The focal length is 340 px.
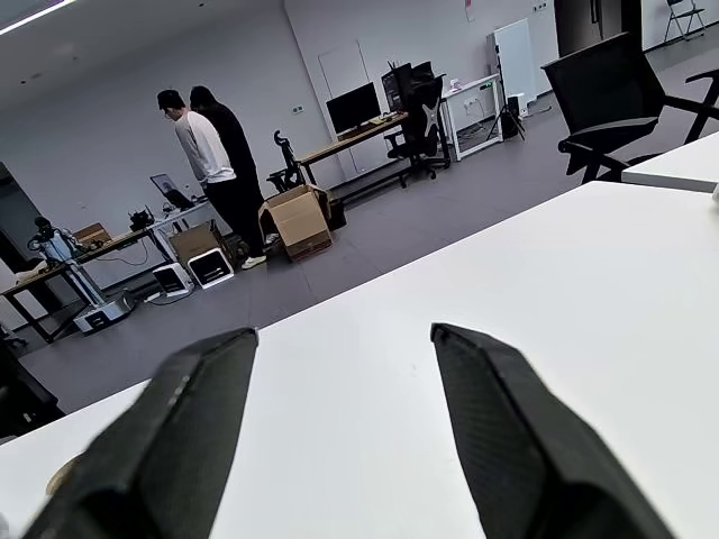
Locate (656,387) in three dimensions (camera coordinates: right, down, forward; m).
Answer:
(0.204, 0.065, 0.231)

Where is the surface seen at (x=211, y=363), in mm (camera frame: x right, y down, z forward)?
(-31, 15, 73)

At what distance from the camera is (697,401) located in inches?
8.30

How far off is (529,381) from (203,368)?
6.5 centimetres

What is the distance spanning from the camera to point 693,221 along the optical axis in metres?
0.373

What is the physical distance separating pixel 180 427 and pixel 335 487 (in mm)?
228

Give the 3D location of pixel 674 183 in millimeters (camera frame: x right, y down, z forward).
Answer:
(454, -157, 483)

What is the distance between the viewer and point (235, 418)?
86 mm

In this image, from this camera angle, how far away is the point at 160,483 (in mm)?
55

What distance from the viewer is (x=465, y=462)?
80 mm

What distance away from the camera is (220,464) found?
0.076m

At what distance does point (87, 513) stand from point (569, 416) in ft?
0.251

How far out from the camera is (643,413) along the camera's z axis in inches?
8.67

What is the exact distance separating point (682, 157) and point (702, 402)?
1.670 feet

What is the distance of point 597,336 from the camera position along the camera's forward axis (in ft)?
0.947

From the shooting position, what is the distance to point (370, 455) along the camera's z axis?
0.865 feet
